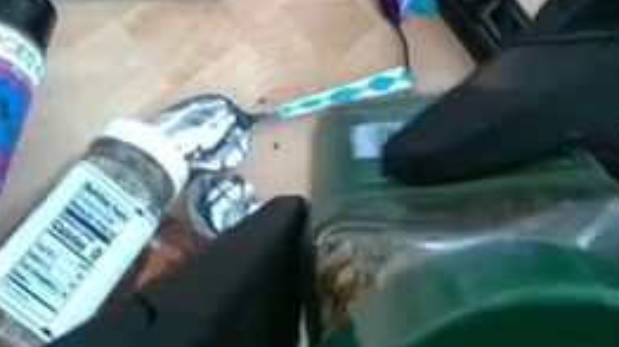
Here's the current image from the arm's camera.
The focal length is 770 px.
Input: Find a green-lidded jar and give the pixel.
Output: (x=494, y=289)
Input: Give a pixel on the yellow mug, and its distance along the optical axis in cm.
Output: This photo doesn't show any yellow mug.
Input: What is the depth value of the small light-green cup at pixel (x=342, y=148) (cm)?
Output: I'd need a view that shows the small light-green cup, and this one doesn't.
